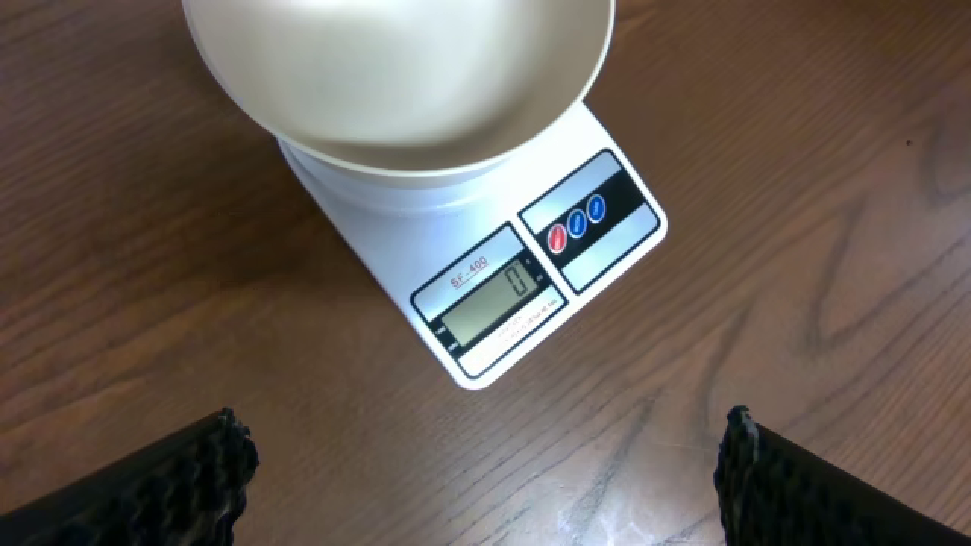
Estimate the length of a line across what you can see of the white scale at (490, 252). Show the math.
True span: about 15.1 cm
Edges: (372, 274), (586, 109)
Span in the image = sqrt((586 - 372)^2 + (274 - 109)^2) = 270 px
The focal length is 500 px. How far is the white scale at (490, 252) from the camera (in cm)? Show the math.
Distance = focal length * true span / span in the image = 500 * 15.1 / 270 = 28.0 cm
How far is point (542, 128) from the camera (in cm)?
18.8
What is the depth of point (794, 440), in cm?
28.8
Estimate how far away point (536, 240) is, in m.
0.27
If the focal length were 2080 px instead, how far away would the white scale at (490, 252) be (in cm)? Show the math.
Distance = focal length * true span / span in the image = 2080 * 15.1 / 270 = 116.3 cm
